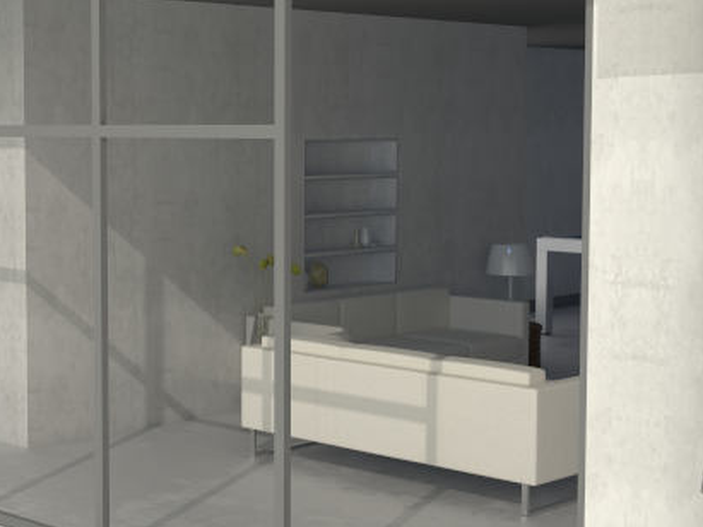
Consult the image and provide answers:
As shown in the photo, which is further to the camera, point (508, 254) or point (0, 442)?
point (508, 254)

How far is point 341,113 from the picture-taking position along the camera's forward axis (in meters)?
9.98

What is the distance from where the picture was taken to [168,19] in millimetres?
8798

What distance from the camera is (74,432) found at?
27.8 ft

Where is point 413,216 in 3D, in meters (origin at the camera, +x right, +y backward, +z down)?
(0.42, -10.61, -0.33)

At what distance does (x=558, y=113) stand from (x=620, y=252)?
1046 cm

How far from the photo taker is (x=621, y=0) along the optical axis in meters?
4.41

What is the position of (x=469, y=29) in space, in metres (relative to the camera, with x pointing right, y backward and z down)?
(0.84, -10.95, -1.67)

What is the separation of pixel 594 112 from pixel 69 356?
463cm

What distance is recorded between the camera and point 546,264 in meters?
12.9

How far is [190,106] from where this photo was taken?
897 cm

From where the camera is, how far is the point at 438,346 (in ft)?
31.7

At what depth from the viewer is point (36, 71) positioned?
26.6 ft

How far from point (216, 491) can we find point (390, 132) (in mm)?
3762

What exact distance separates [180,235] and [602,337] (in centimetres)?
480

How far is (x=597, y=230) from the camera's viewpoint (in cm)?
451

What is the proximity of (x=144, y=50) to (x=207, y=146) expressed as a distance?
750 millimetres

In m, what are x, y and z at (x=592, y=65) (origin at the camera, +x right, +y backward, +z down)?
(0.70, -4.49, -0.58)

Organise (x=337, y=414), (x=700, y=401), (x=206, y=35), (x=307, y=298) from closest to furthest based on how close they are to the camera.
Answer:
(x=700, y=401) → (x=337, y=414) → (x=206, y=35) → (x=307, y=298)

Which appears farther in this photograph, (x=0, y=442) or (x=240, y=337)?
(x=240, y=337)

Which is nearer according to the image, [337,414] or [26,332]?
[337,414]

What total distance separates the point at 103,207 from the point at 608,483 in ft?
8.08

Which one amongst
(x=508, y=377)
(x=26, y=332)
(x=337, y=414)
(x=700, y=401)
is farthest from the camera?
(x=26, y=332)
